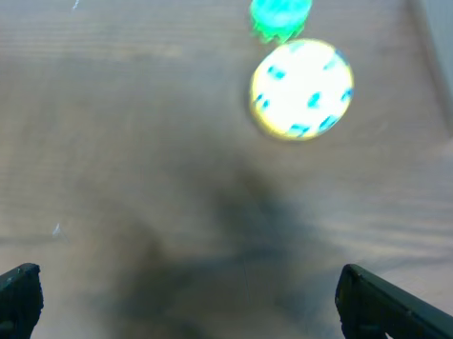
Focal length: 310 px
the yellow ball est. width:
2.6 inches
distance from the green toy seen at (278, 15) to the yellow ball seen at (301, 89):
4.9 inches
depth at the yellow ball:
7.3 inches
